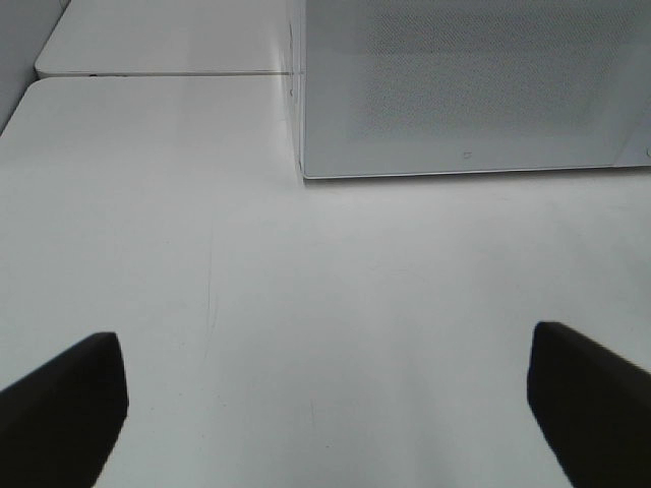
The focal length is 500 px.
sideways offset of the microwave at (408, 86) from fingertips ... Right 0.09 m
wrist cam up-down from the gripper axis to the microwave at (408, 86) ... Up 0.02 m
